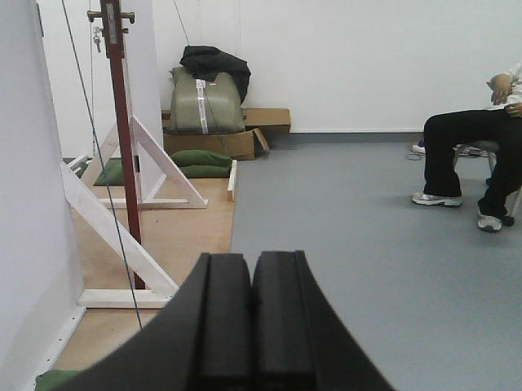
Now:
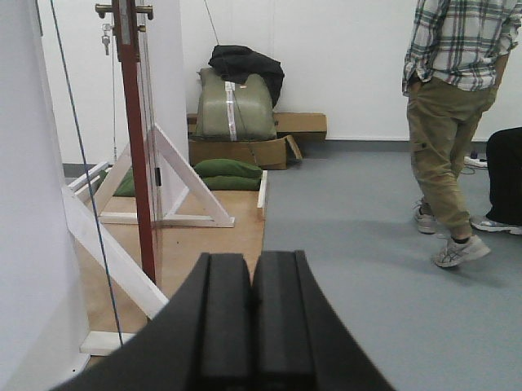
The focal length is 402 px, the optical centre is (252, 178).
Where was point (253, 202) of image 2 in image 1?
[224, 187]
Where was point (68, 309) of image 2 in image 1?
[67, 266]
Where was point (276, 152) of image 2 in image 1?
[245, 144]
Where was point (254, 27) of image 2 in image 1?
[221, 29]
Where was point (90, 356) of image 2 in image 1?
[86, 308]
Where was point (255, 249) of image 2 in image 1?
[226, 225]
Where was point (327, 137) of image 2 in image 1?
[291, 130]
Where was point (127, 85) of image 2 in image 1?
[115, 77]
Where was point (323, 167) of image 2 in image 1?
[288, 157]
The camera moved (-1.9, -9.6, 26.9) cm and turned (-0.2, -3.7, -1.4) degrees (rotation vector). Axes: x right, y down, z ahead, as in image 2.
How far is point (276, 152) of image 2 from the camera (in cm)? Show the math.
Match in image 1: (245, 144)
Lens distortion: small
Corrected for the turn = (245, 144) rotated by (0.2, 3.7, 1.4) degrees = (272, 143)
Disparity in y = 143 - 152 = -9 px, too small to triangulate
Depth ~ 310.4 cm
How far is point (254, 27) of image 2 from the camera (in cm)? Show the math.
Match in image 1: (221, 29)
Lens distortion: small
Corrected for the turn = (221, 29) rotated by (0.2, 3.7, 1.4) degrees = (251, 27)
Disparity in x = 251 - 254 = -3 px, too small to triangulate
Depth ~ 336.7 cm
